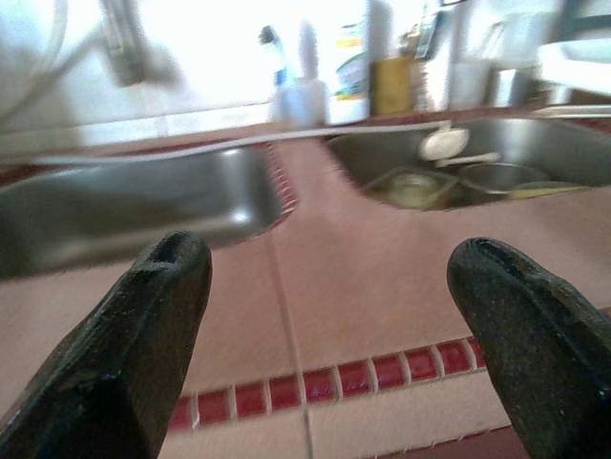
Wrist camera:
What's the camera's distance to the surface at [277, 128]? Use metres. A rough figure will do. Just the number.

0.65

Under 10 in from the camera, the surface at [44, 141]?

no

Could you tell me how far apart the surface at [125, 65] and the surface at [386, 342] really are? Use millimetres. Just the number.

537

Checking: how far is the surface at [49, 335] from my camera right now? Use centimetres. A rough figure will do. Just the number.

26

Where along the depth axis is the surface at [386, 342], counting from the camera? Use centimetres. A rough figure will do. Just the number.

23

